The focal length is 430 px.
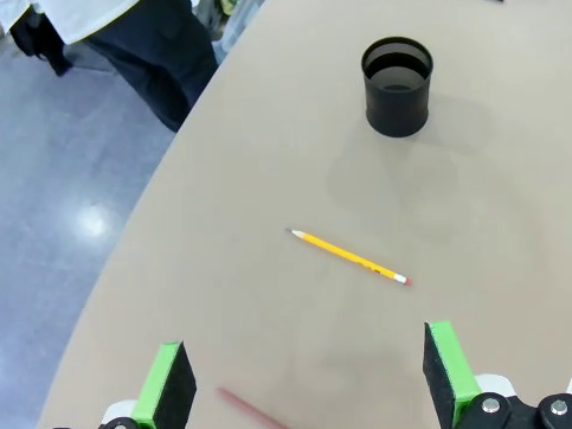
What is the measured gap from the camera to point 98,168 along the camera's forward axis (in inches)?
73.96

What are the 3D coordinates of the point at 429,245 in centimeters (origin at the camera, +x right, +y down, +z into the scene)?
(16.6, 3.6, 47.9)

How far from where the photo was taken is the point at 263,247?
0.526 meters

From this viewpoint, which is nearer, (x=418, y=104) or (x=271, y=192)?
(x=418, y=104)

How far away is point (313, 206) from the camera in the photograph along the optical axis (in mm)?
530

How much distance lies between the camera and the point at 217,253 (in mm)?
537

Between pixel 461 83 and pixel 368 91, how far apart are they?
160mm

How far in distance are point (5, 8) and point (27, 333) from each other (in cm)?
158.4

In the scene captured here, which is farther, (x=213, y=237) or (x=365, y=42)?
(x=365, y=42)

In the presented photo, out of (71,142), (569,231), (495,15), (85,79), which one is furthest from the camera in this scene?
(85,79)

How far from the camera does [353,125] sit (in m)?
0.557

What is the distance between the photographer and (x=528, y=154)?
487 mm

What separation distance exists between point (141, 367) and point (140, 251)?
0.156 m

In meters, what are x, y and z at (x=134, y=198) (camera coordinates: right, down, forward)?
(-0.650, -0.070, 1.767)

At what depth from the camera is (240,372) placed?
0.478 metres

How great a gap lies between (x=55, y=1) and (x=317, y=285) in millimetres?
947

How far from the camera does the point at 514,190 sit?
476mm

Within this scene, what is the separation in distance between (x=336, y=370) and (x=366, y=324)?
62 millimetres

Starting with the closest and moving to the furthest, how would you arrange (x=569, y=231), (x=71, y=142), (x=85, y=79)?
(x=569, y=231) → (x=71, y=142) → (x=85, y=79)

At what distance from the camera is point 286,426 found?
1.460ft

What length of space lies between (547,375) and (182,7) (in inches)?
46.65

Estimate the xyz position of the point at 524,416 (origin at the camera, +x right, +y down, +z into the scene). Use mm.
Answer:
(60, 51, 89)

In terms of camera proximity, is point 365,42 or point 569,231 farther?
point 365,42
